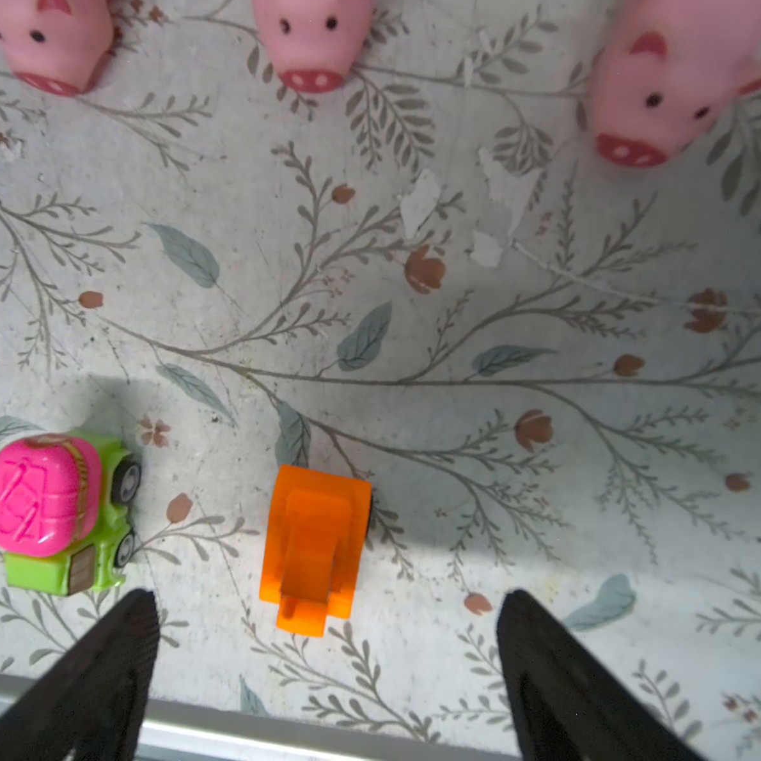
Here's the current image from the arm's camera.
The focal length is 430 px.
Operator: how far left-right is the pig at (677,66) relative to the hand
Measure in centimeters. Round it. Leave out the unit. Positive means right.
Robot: 8
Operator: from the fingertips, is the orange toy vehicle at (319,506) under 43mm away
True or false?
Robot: true
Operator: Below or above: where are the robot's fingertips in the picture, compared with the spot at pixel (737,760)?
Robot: above
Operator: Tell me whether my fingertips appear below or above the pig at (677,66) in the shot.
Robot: below
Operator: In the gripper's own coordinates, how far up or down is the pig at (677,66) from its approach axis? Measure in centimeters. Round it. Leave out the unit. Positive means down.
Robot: -10
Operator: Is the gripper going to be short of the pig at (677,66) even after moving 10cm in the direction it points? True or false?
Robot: false
